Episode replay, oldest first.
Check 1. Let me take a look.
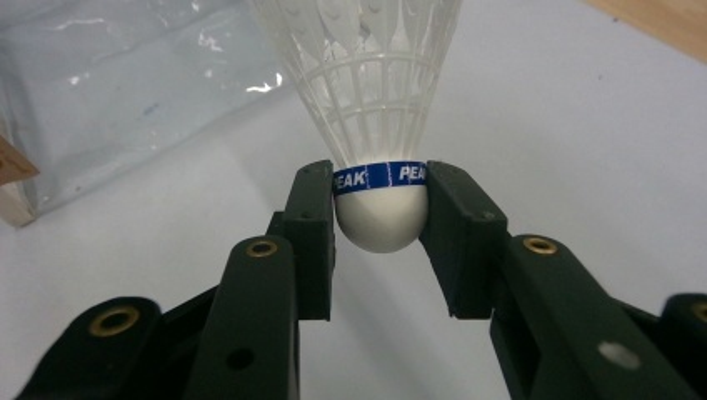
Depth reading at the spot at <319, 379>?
approximately 152 mm
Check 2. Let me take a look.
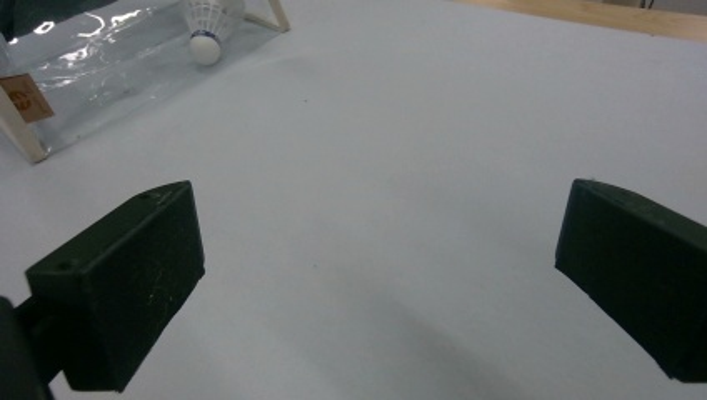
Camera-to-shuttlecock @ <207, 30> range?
approximately 327 mm
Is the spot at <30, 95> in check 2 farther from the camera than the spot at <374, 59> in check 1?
yes
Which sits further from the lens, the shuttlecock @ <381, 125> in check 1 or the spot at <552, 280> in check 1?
the shuttlecock @ <381, 125> in check 1
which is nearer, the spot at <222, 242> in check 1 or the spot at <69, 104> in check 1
the spot at <222, 242> in check 1
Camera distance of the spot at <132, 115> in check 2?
approximately 296 mm
